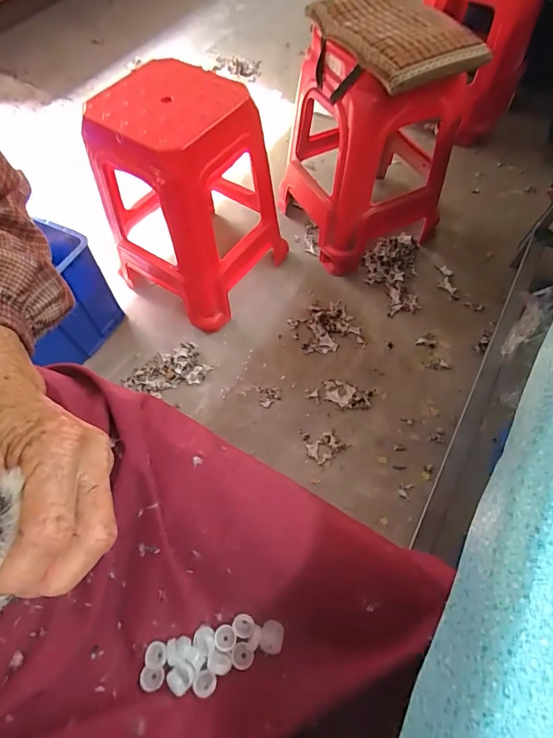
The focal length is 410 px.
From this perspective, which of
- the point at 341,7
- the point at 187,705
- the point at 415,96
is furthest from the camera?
the point at 341,7

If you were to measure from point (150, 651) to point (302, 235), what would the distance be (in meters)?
1.230

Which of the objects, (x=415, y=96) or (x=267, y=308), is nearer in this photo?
(x=415, y=96)

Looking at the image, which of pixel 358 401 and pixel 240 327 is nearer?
pixel 358 401

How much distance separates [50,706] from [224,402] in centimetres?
79.5

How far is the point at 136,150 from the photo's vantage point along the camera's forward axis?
2.731ft

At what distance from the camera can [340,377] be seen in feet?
3.582

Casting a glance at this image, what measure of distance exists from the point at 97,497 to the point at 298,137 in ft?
4.466

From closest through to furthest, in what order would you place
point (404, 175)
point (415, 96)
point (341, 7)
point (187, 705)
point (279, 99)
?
point (187, 705) < point (415, 96) < point (341, 7) < point (404, 175) < point (279, 99)

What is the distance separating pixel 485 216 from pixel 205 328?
103.8 centimetres

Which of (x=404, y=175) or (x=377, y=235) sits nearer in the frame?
(x=377, y=235)

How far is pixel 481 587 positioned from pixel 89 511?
7.39 inches

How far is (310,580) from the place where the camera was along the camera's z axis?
30.8cm

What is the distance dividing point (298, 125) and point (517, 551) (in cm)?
139.6

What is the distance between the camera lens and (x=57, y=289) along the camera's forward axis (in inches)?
11.89

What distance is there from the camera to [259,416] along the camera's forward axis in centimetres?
104.7

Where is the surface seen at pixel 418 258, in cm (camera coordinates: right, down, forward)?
(43.7, -33.9, 127.0)

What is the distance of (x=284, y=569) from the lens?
12.19 inches

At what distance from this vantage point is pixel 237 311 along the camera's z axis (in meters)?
1.182

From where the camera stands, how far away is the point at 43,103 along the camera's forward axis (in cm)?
171.2

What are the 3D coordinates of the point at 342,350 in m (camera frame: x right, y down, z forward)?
(0.181, -0.052, 1.137)

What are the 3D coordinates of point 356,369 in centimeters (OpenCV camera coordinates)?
(21.5, 0.2, 110.7)

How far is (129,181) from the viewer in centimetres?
106.3
